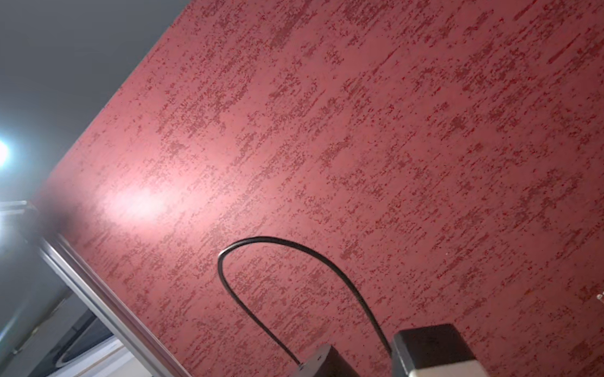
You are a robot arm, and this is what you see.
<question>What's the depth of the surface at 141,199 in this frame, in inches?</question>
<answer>29.2 in</answer>
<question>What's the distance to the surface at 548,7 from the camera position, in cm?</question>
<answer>56.9 cm</answer>
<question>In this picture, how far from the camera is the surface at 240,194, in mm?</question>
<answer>697 mm</answer>
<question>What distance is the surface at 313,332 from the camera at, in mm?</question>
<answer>673 mm</answer>
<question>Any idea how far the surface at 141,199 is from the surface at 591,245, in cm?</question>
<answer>81.5 cm</answer>
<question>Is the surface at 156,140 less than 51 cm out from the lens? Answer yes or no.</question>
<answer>no</answer>
